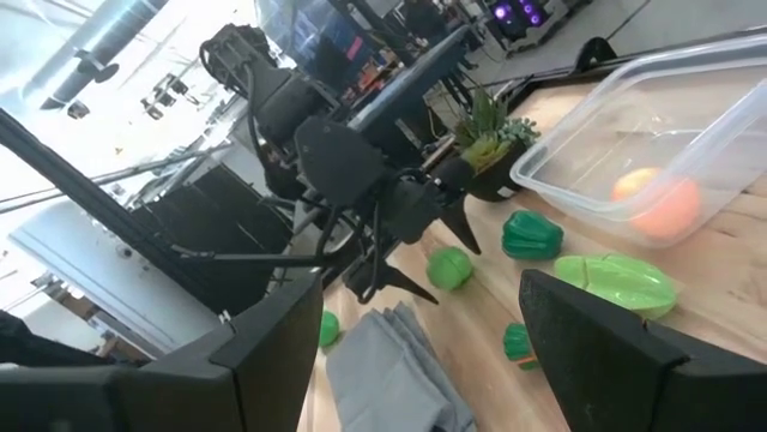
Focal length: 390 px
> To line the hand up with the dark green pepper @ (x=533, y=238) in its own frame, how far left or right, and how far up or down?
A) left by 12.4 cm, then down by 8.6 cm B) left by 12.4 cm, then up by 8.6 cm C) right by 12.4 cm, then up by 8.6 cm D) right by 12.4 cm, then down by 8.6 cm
D
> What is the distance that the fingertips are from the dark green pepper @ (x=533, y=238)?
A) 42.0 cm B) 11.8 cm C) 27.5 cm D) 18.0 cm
C
